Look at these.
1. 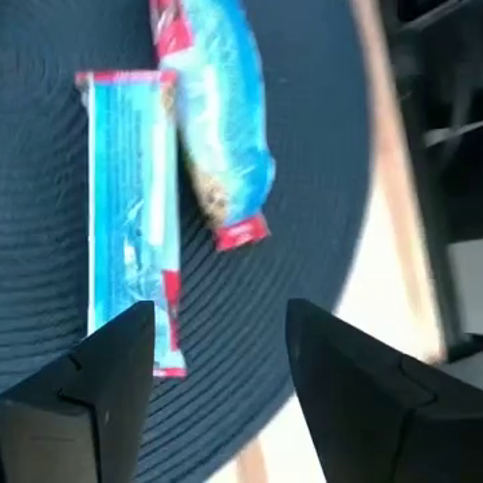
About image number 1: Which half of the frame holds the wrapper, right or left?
left

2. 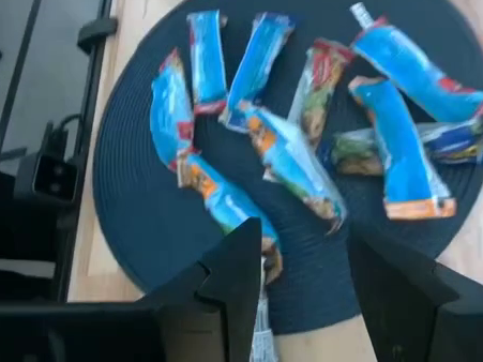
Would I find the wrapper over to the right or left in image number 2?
right

